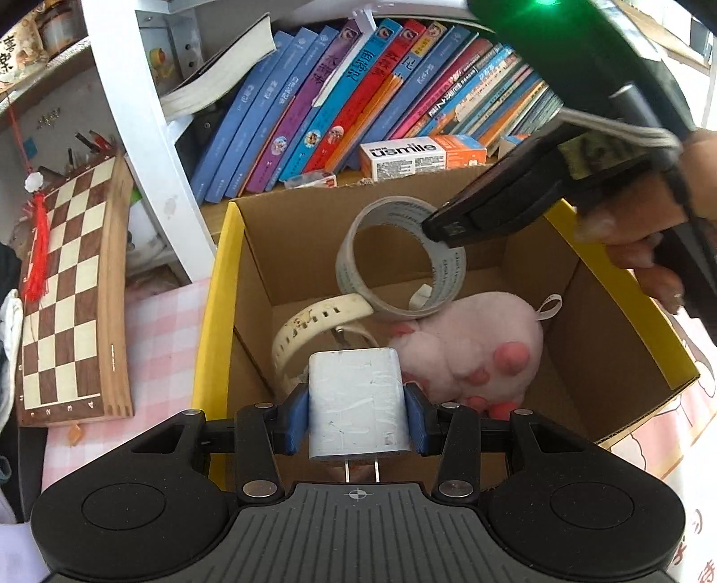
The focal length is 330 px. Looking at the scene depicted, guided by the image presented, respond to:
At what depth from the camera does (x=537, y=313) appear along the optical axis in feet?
0.64

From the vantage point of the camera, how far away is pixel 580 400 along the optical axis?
21.0cm

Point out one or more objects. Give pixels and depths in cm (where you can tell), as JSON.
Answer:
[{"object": "tape roll", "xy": [358, 244]}, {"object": "open cardboard box", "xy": [223, 287], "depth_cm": 17.4}, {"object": "pink plush toy", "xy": [474, 345], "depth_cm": 18.8}, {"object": "pink checked tablecloth", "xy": [157, 345], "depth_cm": 29.1}, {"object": "white charger plug", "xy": [358, 403], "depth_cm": 12.8}, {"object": "wooden chessboard", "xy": [67, 292]}]

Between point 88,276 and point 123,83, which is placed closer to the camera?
point 123,83

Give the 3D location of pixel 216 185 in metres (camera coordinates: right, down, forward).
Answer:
(-0.173, -0.151, 0.360)

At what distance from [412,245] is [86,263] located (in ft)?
0.99

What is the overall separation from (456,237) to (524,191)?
0.04 metres

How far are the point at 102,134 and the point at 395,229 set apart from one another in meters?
0.54

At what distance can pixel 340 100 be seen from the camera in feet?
1.06

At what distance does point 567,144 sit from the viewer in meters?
0.08

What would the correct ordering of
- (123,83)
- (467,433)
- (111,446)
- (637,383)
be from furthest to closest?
(111,446) > (123,83) > (637,383) > (467,433)

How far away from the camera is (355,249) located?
0.28 meters

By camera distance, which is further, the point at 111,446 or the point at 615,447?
the point at 111,446

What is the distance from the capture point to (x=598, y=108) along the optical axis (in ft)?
0.20

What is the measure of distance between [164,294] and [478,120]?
1.484ft

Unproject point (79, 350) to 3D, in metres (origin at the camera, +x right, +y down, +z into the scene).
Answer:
(-0.239, 0.035, 0.209)

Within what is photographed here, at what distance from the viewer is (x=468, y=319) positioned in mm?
199

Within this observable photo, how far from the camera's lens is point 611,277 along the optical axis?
0.16 meters
